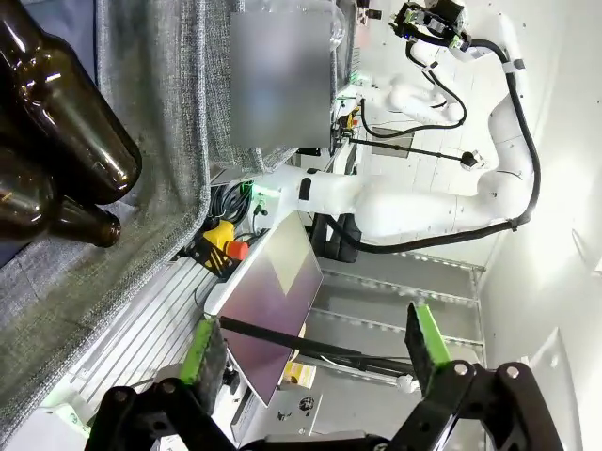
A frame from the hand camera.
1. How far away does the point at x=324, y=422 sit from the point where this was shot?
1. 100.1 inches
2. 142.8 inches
1. 100.1 inches
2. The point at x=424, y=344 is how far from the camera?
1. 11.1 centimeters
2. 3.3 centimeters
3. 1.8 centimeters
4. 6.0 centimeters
1. 11.1 centimeters
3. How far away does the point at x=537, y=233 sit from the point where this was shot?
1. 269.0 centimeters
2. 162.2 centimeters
1. 269.0 centimeters
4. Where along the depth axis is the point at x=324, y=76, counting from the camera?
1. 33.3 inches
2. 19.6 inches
2. 19.6 inches
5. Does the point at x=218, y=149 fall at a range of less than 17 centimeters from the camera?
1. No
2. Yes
1. No
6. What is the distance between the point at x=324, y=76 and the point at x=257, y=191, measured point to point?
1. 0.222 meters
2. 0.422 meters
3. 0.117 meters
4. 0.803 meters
2. 0.422 meters
